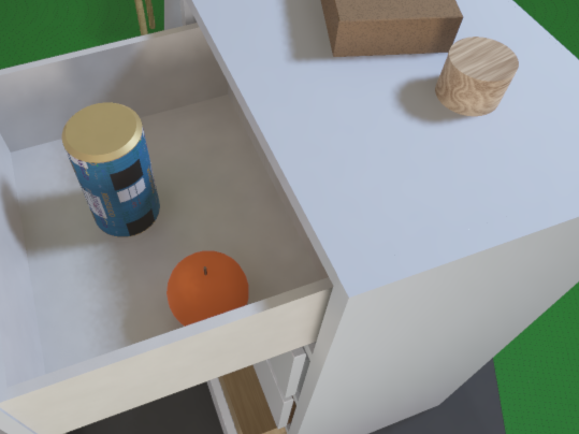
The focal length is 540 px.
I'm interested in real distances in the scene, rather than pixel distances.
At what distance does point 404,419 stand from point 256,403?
0.238m

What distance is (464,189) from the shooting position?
383 millimetres

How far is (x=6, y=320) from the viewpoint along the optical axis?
36.5 centimetres

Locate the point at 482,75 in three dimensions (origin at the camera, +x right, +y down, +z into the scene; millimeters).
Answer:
(136, -101, 396)

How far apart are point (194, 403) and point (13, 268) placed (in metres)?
0.524

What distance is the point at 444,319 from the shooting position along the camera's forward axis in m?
0.463

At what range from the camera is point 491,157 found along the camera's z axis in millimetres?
401

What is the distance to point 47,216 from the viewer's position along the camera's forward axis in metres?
0.513

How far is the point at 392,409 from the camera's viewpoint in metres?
0.764

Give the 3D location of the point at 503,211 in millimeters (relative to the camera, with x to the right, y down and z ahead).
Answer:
(141, -4, 375)

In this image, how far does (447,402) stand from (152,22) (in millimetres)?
2227

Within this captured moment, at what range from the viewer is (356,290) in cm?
33.3

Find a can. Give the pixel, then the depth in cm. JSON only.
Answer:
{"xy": [113, 168], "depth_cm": 41.7}

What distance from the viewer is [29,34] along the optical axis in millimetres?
2476

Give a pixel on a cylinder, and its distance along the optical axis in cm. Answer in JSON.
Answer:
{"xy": [476, 75], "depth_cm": 39.6}
